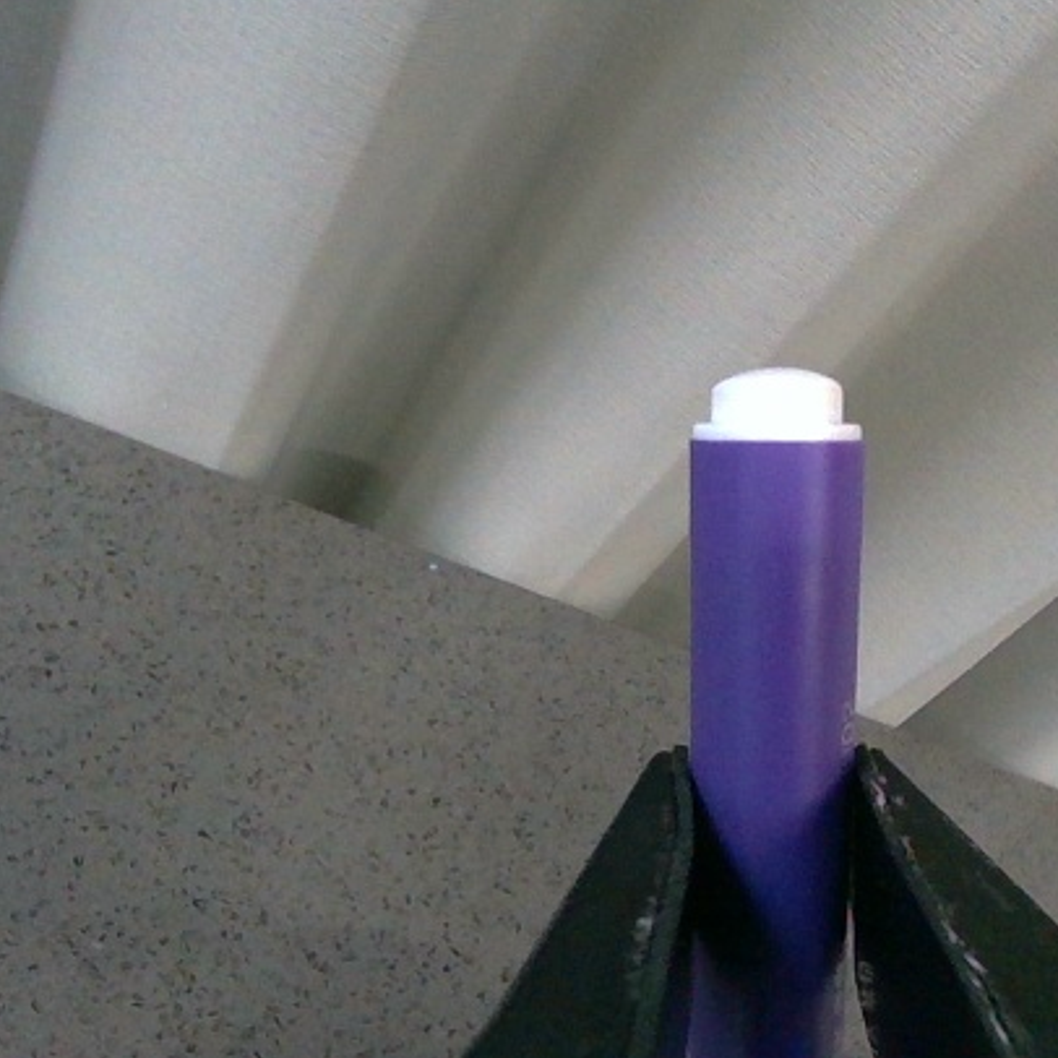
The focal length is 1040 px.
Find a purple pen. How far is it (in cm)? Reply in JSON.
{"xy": [775, 462], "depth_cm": 8.5}
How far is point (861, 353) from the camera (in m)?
0.366
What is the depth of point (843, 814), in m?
0.091
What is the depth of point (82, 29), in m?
0.258
